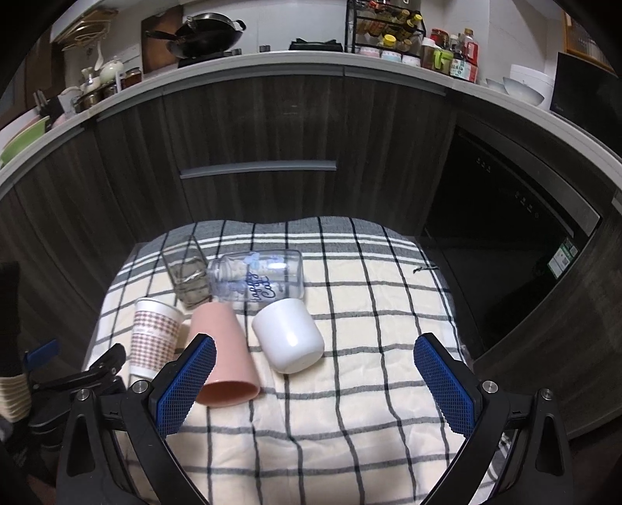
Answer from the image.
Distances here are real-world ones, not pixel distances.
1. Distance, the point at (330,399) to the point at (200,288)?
roughly 22.4 cm
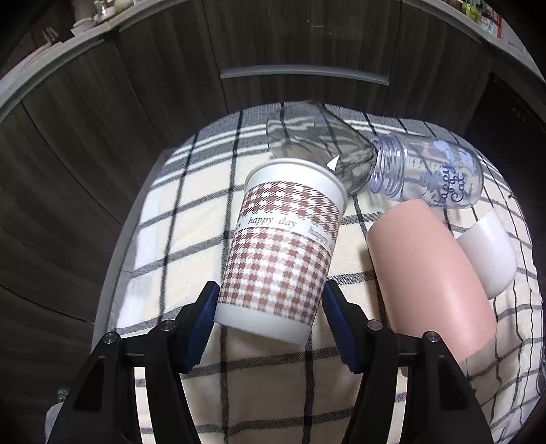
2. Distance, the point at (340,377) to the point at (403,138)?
roughly 19.6 cm
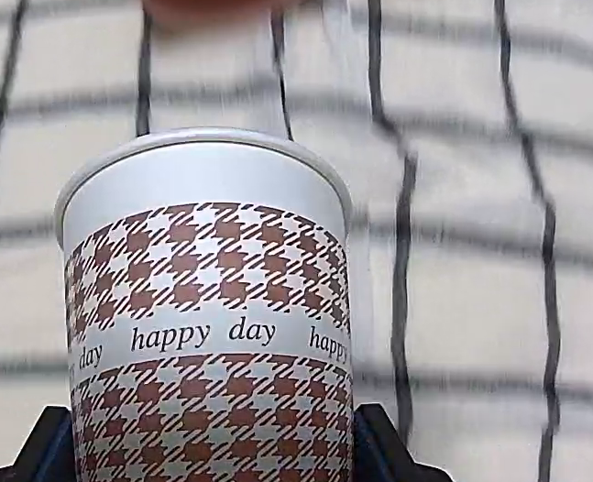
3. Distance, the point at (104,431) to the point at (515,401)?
roughly 15.1 cm
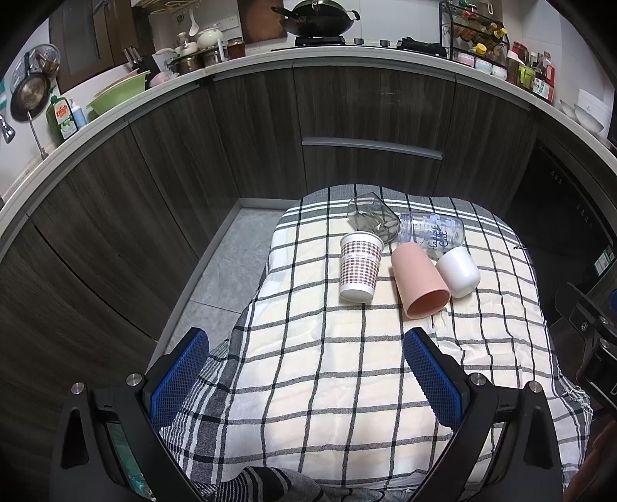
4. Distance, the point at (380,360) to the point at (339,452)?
roughly 14.2 cm
